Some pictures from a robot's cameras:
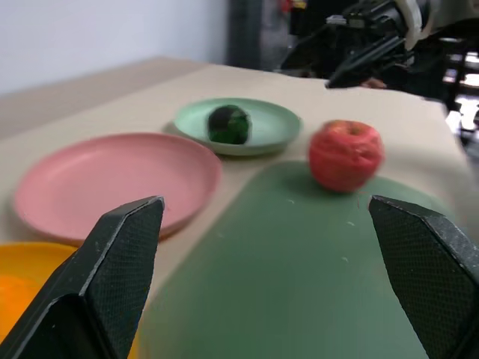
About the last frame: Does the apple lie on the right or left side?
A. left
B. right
B.
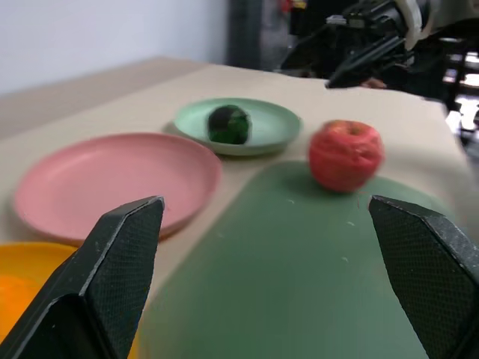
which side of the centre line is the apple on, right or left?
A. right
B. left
A.
